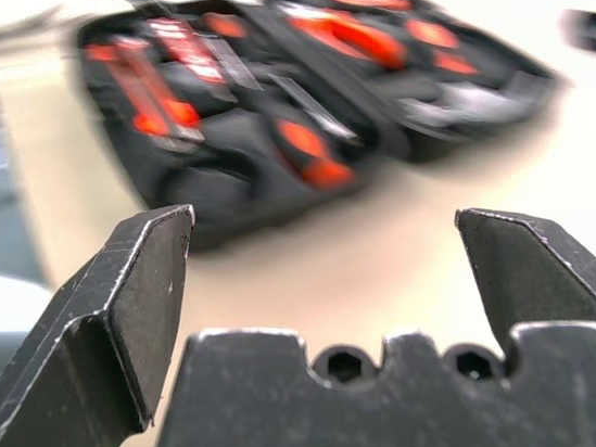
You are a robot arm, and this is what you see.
[request] Depth estimate for the spot at (x=166, y=250), please.
[reply] 8.3 centimeters
[request] Between the spot at (x=507, y=267) and the spot at (x=295, y=147), which is at greater depth?
[reply] The spot at (x=295, y=147)
[request] Tell me how far it is between the spot at (x=305, y=90) and the spot at (x=295, y=147).
[reply] 6.5 centimeters
[request] Next: the spot at (x=207, y=158) or the spot at (x=503, y=233), which is closer to the camera?
[reply] The spot at (x=503, y=233)
[request] How far would I have to move to get from the spot at (x=194, y=52) to the spot at (x=207, y=158) in a straight line?
[reply] 11.6 centimeters
[request] Can you tell how far the spot at (x=305, y=90) is from the camera?
[reply] 27.6 centimeters
[request] How far is the spot at (x=194, y=52) from me, looking through this camera?
[reply] 30.2 centimeters
[request] The spot at (x=166, y=250) and the spot at (x=507, y=267): distance?
[reply] 6.6 centimeters
